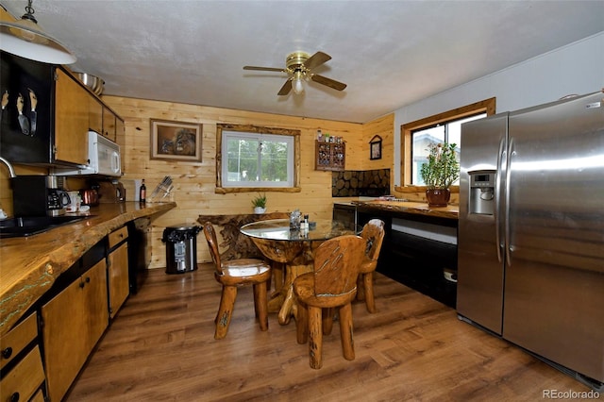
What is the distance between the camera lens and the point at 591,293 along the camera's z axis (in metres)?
1.66

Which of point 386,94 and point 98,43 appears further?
point 386,94

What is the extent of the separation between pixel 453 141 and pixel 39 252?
4036 mm

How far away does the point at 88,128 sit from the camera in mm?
2547

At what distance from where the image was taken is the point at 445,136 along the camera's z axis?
3641 mm

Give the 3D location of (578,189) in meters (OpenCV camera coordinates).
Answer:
(1.75, -0.07, 1.70)

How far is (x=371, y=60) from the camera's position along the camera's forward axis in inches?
104

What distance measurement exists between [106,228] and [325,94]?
9.76 ft

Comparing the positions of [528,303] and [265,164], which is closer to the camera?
[528,303]

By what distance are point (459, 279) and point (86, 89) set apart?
12.7 ft

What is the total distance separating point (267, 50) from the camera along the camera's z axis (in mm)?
2465

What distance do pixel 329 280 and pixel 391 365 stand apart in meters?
0.77

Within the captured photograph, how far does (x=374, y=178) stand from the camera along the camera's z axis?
4879 millimetres

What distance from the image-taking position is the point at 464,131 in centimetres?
240

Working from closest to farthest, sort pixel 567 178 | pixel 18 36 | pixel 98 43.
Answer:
pixel 18 36 → pixel 567 178 → pixel 98 43

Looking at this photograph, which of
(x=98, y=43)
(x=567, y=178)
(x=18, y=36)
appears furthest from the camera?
(x=98, y=43)

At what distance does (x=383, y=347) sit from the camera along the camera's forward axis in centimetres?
205

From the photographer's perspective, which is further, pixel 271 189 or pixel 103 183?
pixel 271 189

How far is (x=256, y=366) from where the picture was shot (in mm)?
1838

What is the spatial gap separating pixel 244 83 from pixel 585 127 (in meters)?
3.08

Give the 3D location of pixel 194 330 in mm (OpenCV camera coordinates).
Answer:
(-912, 1105, 2291)

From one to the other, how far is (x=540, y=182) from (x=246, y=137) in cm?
376

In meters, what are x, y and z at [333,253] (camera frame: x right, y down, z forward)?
(0.19, 0.32, 1.65)
